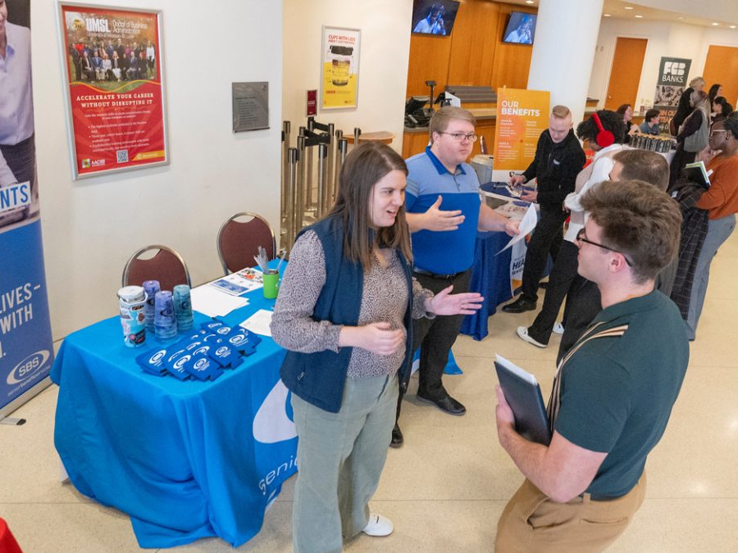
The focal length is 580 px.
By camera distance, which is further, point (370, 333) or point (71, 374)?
point (71, 374)

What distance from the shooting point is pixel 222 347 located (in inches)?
89.7

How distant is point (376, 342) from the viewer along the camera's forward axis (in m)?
1.65

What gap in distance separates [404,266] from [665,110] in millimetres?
15628

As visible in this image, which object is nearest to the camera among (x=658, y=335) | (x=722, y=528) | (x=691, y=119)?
(x=658, y=335)

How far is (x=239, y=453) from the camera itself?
2251 millimetres

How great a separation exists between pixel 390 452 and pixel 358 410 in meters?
1.21

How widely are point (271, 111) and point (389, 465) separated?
3001 mm

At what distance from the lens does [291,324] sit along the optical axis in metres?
1.70

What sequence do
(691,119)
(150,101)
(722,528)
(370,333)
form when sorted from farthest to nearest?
1. (691,119)
2. (150,101)
3. (722,528)
4. (370,333)

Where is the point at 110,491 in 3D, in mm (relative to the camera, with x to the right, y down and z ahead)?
(-1085, 901, 2386)

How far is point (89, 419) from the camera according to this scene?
7.63ft

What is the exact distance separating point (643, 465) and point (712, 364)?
310 cm

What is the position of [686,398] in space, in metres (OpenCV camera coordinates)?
(2.00, 0.77, 3.75)

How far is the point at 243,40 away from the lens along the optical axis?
4221mm

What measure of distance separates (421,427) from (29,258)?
7.41 ft

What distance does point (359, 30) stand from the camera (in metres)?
7.38

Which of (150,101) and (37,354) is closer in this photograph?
(37,354)

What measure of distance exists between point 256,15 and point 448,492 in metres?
3.52

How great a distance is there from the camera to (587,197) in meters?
1.58

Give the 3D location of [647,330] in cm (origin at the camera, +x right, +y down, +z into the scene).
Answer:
(65, 13, 139)

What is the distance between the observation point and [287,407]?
250 centimetres

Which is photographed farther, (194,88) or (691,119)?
(691,119)
